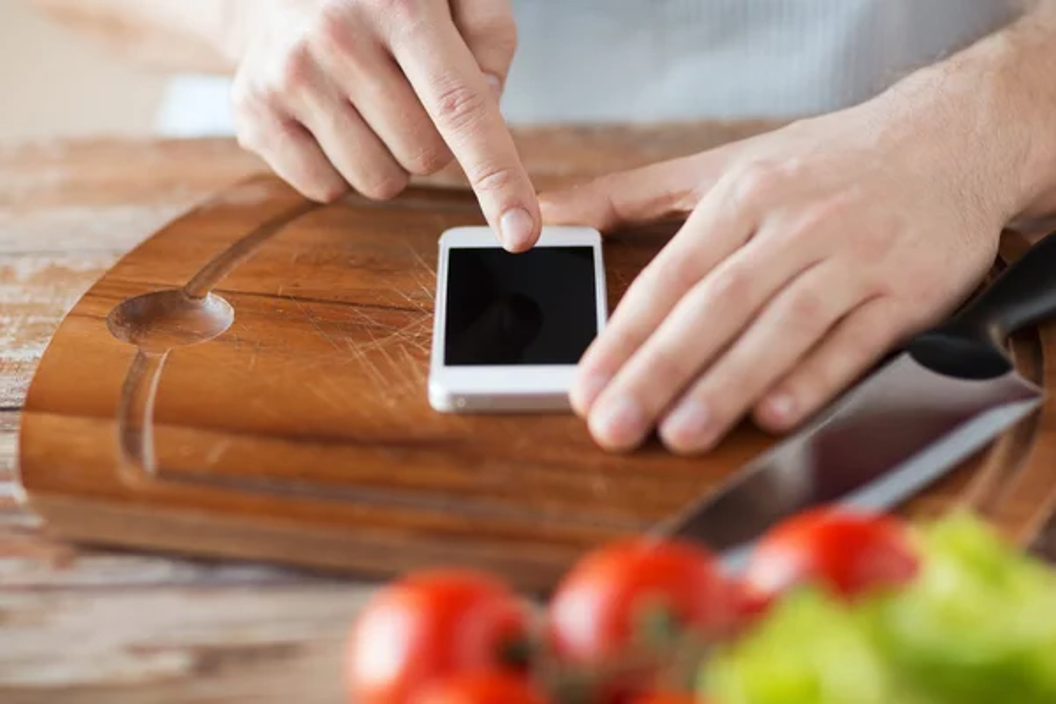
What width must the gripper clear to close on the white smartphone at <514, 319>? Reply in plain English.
Looks like 62mm.
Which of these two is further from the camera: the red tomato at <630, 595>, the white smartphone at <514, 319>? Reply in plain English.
The white smartphone lies farther out.
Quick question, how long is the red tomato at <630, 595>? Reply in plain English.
I'd say 48mm.
